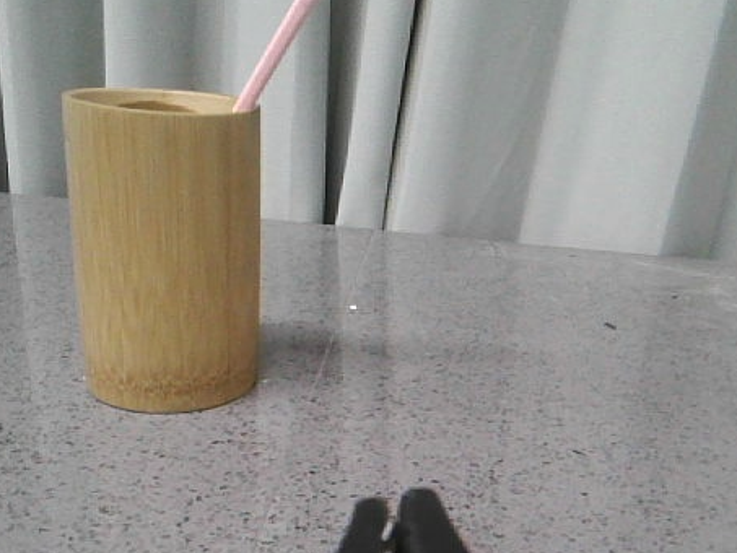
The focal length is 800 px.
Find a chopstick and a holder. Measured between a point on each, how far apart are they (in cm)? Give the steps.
Chopstick: at (287, 38), depth ≈ 32.5 cm
Holder: at (165, 249), depth ≈ 31.9 cm
Difference across the image ≈ 9.8 cm
Depth difference = 32.5 - 31.9 = 0.6 cm
Distance = √(difference across the image² + depth difference²) = √(9.8² + 0.6²) = 9.8 cm
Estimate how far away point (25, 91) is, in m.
0.669
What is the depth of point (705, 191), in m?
0.679
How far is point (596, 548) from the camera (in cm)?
28.3
